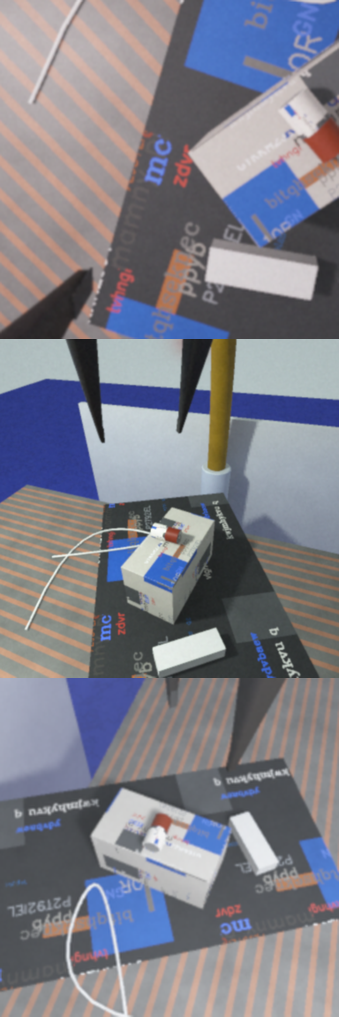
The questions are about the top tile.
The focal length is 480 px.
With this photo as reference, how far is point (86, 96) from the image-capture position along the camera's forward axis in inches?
19.01

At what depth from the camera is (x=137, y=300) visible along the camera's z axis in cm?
52.1

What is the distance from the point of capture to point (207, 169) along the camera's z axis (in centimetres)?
36.9

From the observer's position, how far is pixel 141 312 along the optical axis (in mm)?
524

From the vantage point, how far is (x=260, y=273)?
45.9cm

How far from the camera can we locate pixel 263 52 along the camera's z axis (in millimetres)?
433

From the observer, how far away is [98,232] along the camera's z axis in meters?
0.513

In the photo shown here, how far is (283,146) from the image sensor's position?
0.352 metres
